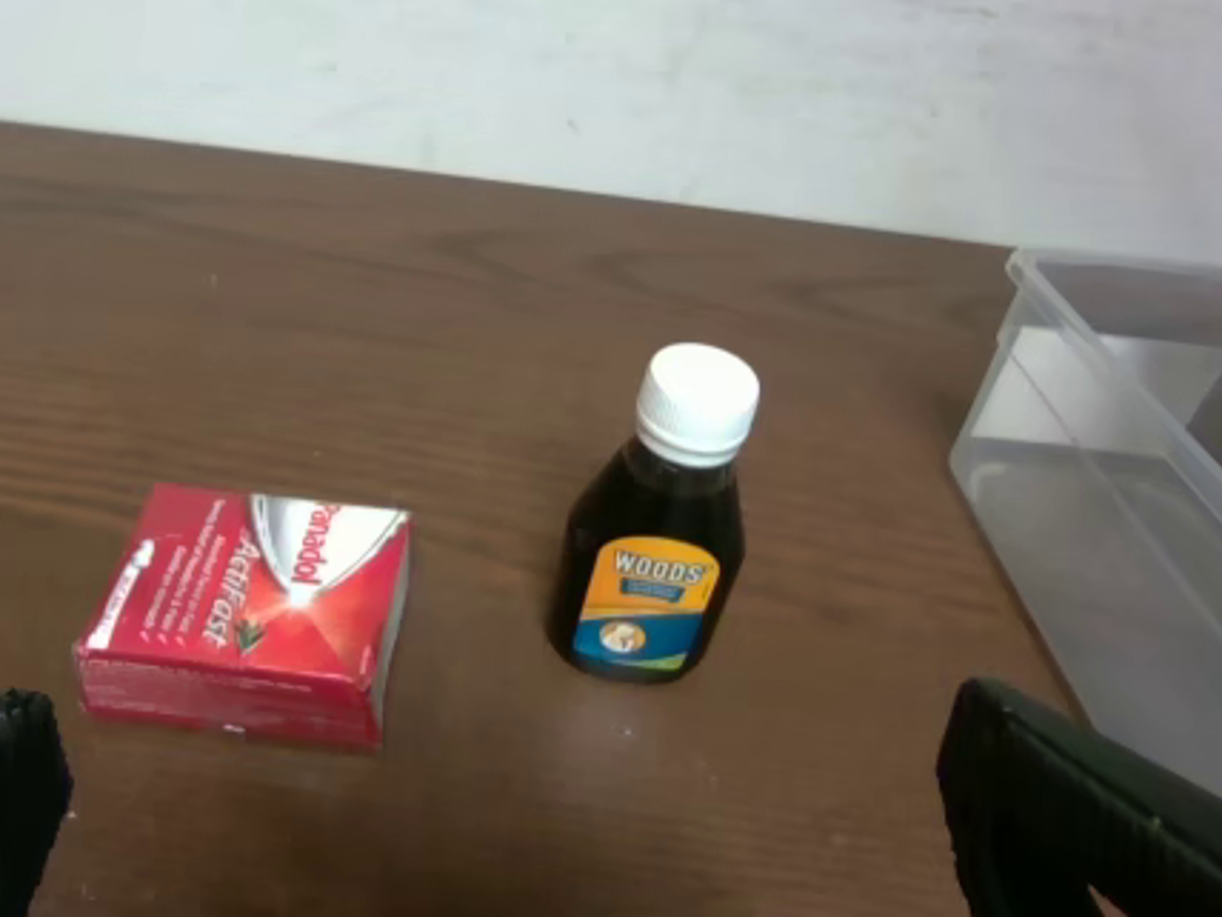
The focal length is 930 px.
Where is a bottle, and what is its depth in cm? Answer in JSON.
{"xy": [655, 547], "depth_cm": 26.2}
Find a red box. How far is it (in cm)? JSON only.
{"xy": [241, 632], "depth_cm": 26.1}
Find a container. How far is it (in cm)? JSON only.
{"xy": [1169, 458], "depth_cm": 27.6}
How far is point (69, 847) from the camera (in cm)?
24.0
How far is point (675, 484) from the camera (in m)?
0.252
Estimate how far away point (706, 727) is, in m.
0.290
